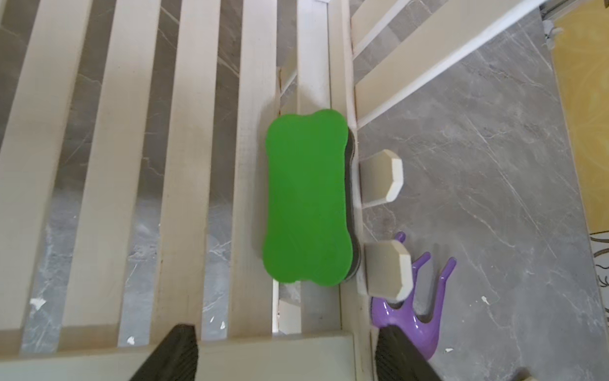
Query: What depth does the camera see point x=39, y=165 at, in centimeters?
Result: 12.6 centimeters
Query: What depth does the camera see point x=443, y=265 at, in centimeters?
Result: 36.4 centimeters
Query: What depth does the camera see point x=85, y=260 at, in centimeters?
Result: 12.8 centimeters
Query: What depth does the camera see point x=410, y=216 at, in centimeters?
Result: 35.8 centimeters
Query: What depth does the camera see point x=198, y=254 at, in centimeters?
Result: 14.4 centimeters
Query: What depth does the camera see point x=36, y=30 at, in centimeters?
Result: 13.2 centimeters
